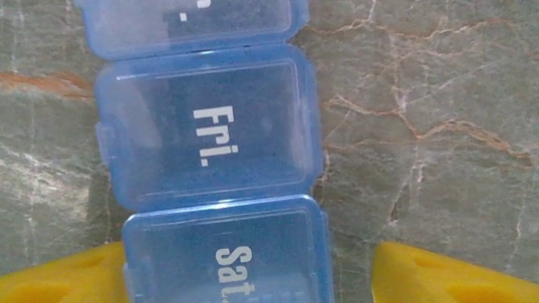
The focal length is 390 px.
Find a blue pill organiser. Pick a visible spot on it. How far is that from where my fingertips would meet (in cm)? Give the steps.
Where the fingertips would meet: at (258, 261), depth: about 9.3 cm
Blue pill organiser: at (236, 267), depth: about 7.7 cm
Forward = object depth - fingertip depth = 7.7 - 9.3 = -1.6 cm
Right of the fingertips: about -0.4 cm
Down from the fingertips: about -0.5 cm
Total distance = sqrt(forward^2 + right^2 + down^2) = sqrt((-1.6)^2 + (-0.4)^2 + (-0.5)^2) = 1.7 cm
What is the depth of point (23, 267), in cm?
9.7
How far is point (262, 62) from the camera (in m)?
0.072
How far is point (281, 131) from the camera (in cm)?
7.4
